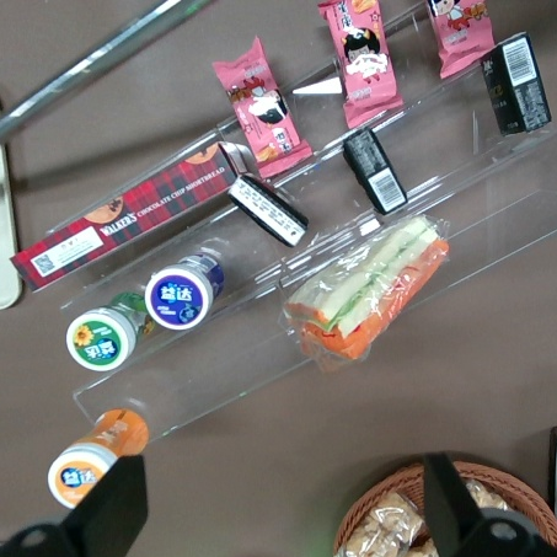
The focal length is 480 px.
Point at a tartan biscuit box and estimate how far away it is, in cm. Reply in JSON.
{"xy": [181, 185], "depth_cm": 43.6}
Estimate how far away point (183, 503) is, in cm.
65.3
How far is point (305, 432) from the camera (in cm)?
62.3
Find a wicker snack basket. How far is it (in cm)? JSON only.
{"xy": [523, 498], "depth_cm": 58.1}
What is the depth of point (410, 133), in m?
0.528
